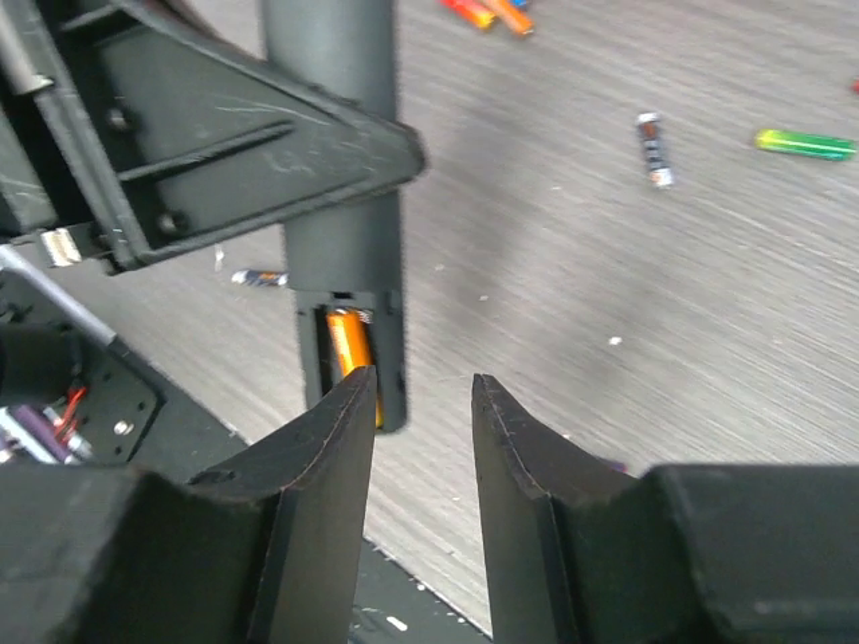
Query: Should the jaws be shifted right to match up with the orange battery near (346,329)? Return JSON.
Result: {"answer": false}
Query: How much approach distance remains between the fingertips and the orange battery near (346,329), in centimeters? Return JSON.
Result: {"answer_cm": 2.8}
